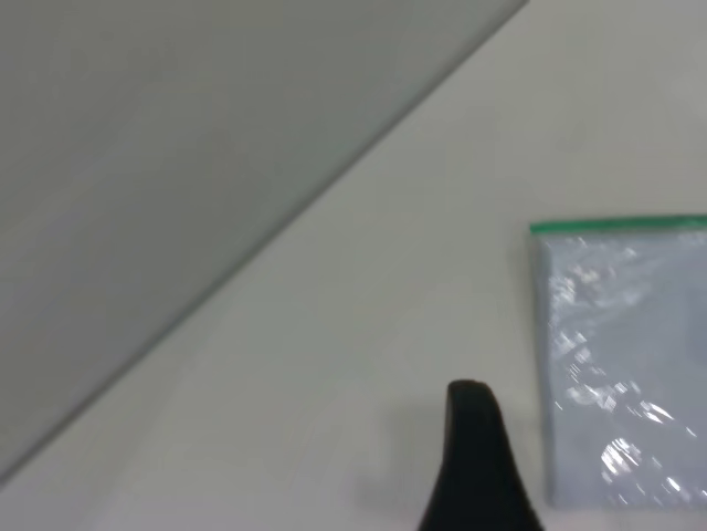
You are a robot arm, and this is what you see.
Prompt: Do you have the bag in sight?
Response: yes

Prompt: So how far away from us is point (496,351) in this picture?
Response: about 0.580 m

